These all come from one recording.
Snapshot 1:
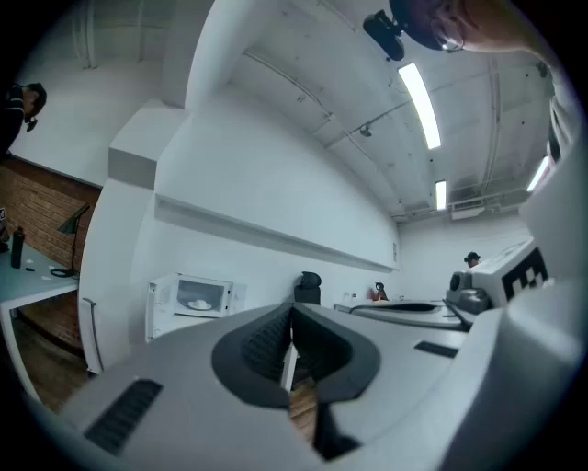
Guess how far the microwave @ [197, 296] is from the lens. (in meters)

0.85 m.

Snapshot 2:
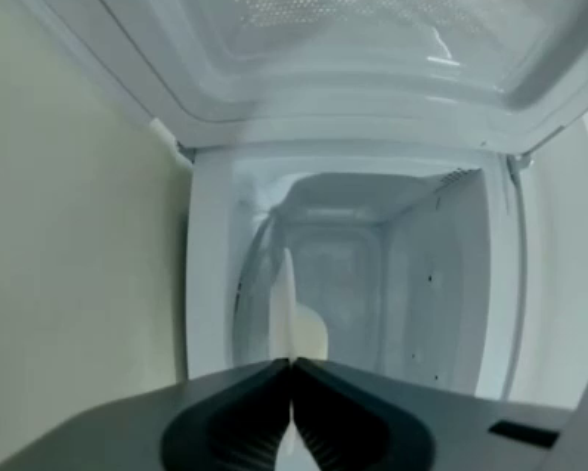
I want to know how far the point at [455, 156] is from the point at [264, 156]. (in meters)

My estimate is 0.12 m.

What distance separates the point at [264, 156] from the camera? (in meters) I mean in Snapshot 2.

Its depth is about 0.13 m.

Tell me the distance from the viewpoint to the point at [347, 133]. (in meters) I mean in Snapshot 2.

0.12 m, roughly.

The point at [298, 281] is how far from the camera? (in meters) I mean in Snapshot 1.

Maybe 1.50 m.

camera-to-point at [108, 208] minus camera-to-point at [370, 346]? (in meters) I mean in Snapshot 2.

My estimate is -0.24 m.

